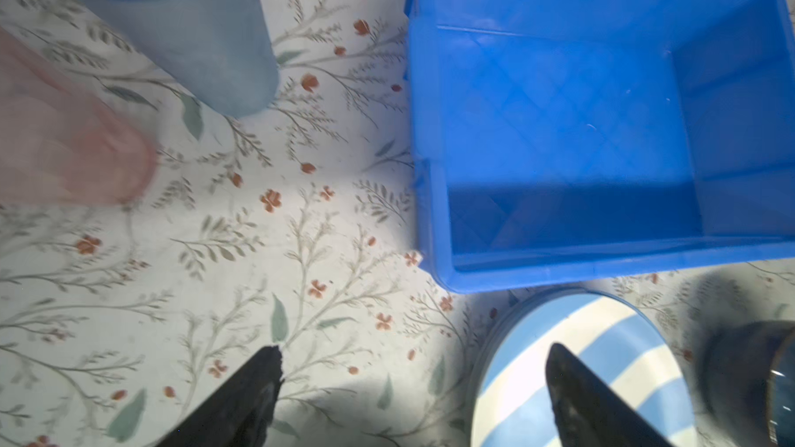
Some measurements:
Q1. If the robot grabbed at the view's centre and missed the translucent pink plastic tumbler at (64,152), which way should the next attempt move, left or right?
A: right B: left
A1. B

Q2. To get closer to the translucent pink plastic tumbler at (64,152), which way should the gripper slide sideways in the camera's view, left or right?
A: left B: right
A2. A

